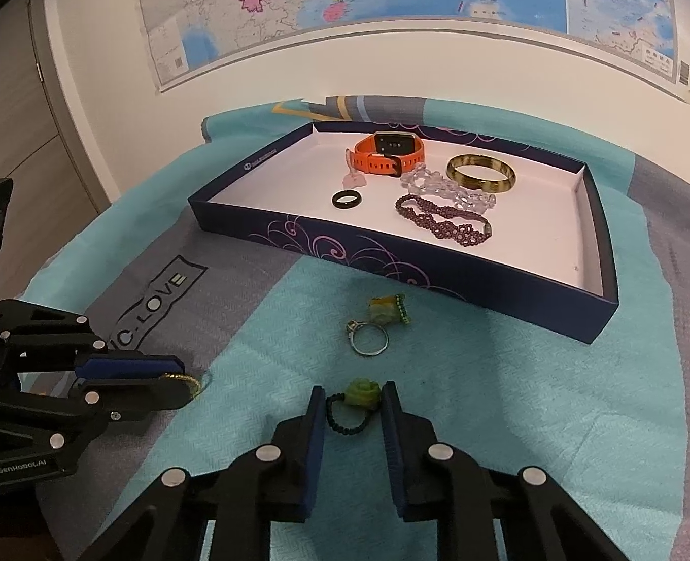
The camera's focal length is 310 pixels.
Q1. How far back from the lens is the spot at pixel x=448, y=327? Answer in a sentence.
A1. The spot at pixel x=448, y=327 is at a depth of 144 mm.

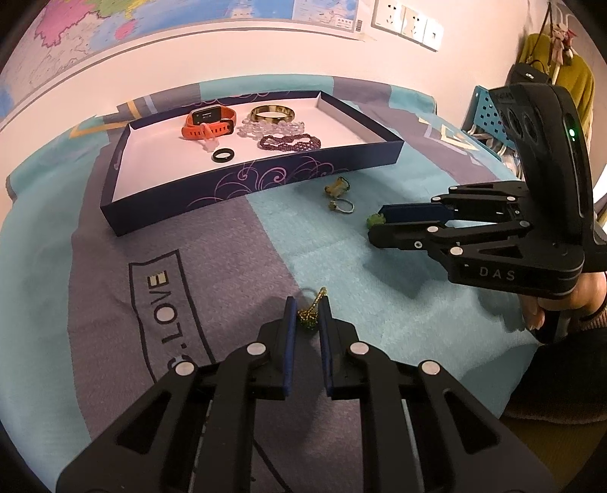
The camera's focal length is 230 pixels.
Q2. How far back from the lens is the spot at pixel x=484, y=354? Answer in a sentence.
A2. The spot at pixel x=484, y=354 is at a depth of 117 mm.

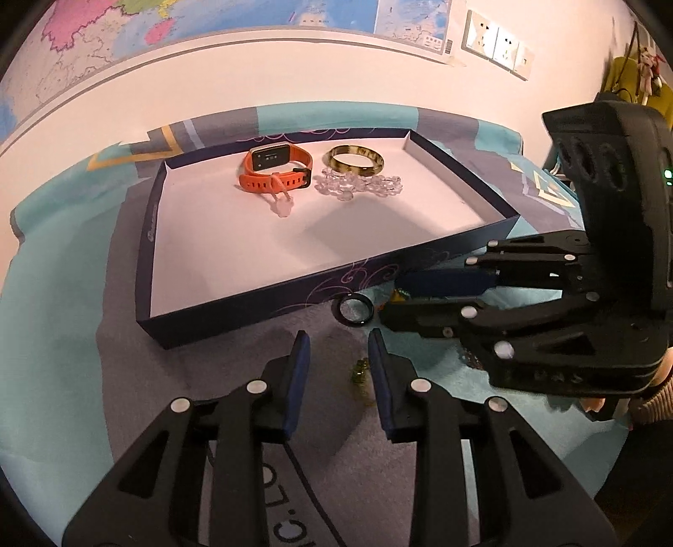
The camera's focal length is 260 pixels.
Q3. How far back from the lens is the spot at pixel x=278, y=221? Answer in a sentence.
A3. The spot at pixel x=278, y=221 is at a depth of 191 mm.

